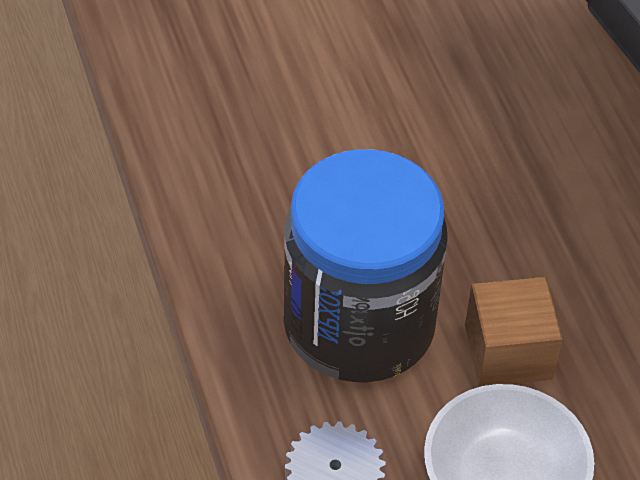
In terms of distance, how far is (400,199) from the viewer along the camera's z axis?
2.528ft

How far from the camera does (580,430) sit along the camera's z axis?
788mm

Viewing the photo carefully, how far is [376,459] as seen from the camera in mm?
782

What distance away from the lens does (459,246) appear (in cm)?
87.5

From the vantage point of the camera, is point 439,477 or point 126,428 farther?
point 126,428

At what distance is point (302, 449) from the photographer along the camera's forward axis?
2.574 ft

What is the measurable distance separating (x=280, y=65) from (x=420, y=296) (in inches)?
8.69

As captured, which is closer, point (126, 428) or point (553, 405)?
point (553, 405)

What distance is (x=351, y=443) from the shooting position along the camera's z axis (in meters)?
0.79

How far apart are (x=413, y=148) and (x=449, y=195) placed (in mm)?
36

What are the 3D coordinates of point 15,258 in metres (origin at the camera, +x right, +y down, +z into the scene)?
(-0.289, 0.018, 1.626)

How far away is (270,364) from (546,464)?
14.1cm

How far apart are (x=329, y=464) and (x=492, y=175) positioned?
0.664 feet

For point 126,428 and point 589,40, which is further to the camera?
point 126,428

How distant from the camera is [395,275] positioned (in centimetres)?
75.7

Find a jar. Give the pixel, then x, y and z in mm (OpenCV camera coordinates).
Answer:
(363,265), at (19, 11, 749)

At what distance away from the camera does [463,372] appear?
829 mm

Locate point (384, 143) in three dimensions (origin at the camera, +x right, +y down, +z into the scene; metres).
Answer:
(0.034, -0.052, 0.915)
